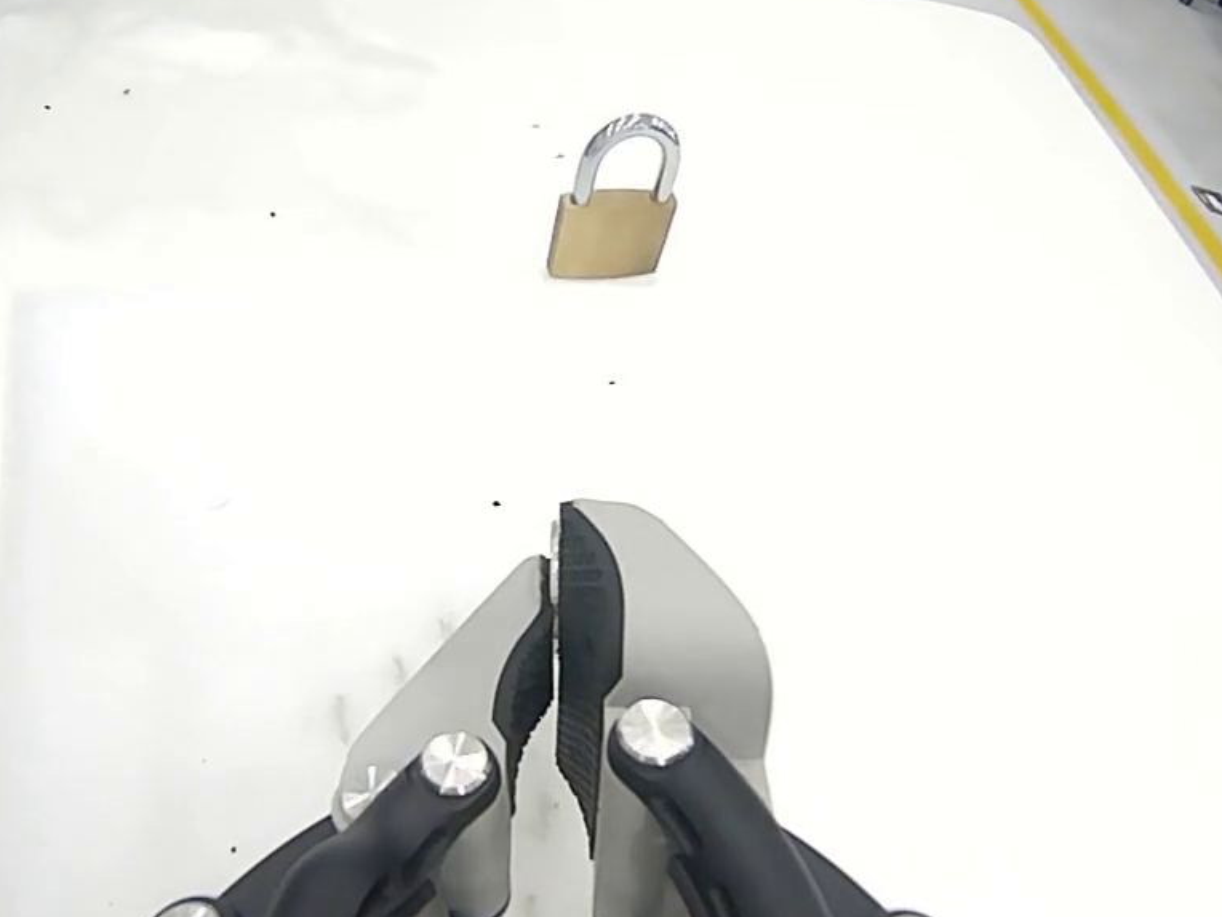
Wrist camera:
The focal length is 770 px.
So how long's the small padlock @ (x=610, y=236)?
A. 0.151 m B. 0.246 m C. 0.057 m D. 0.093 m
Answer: C. 0.057 m
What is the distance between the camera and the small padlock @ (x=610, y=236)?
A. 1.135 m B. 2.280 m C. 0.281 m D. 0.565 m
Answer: C. 0.281 m
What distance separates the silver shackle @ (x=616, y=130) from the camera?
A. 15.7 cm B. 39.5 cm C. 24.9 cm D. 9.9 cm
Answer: C. 24.9 cm
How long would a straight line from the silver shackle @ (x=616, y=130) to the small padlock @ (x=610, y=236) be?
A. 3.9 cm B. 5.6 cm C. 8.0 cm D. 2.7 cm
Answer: A. 3.9 cm
